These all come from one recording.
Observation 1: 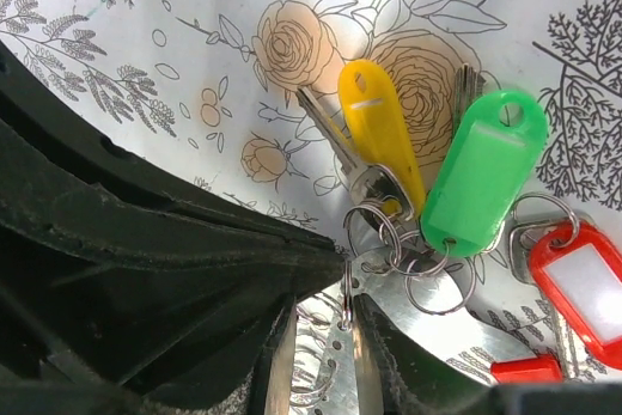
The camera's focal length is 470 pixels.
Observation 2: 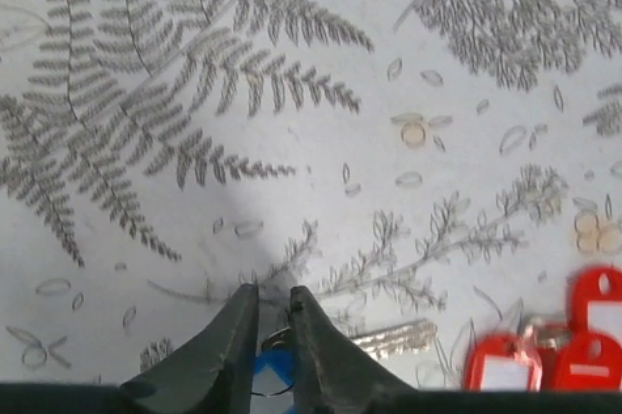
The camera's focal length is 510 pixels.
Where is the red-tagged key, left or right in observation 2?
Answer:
right
